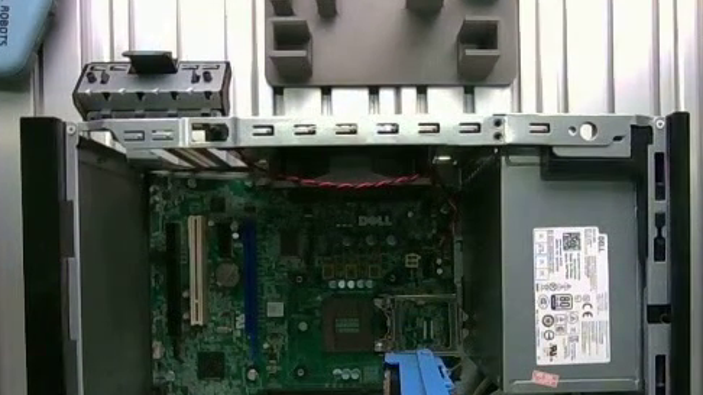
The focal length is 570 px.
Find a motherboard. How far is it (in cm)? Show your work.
Position in the image: (288, 285)
Opposite edges: (152, 324), (460, 324)
Size in pixels = 460 - 152 = 308 px
Actual size ≈ 24.7 cm
Depth = focal length × actual size / size in pixels = 570 × 24.7 / 308 = 45.7 cm
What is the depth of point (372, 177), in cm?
31.7
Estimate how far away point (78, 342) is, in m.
0.308
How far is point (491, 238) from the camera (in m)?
0.351
